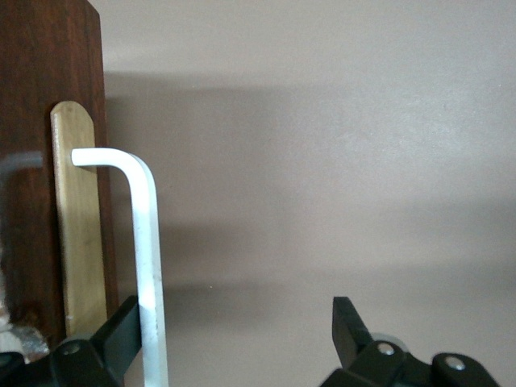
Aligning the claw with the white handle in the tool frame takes 41 mm to the left and 69 mm up.
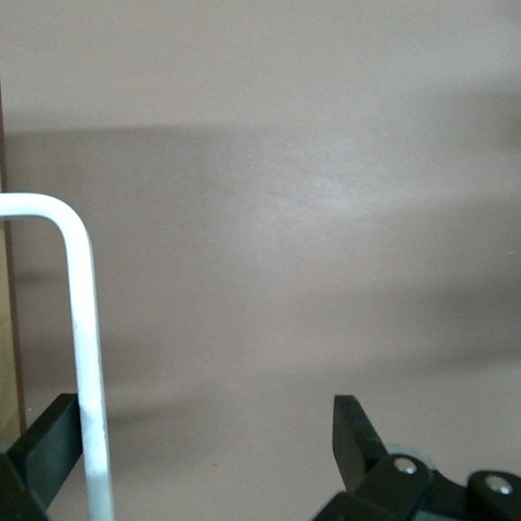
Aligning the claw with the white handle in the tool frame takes 65 mm to the left and 83 mm up.
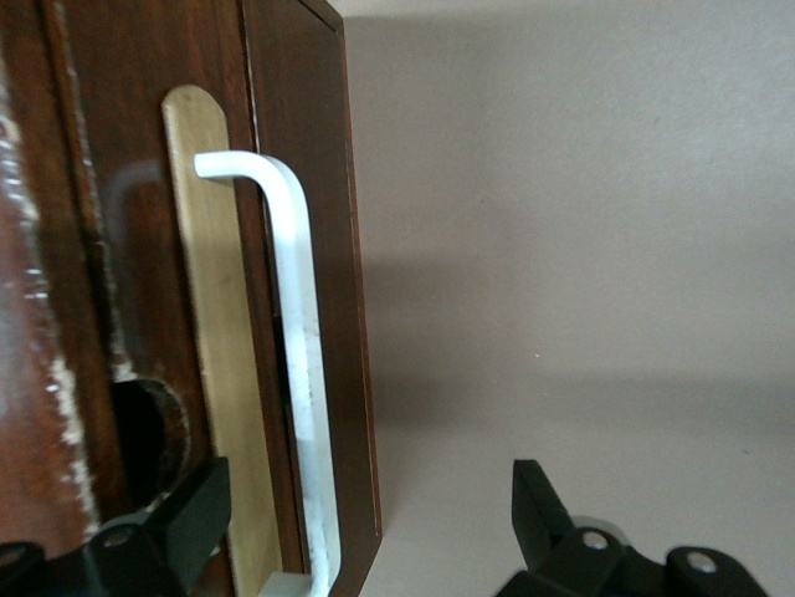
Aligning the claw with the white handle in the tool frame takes 28 mm to the left and 101 mm up.
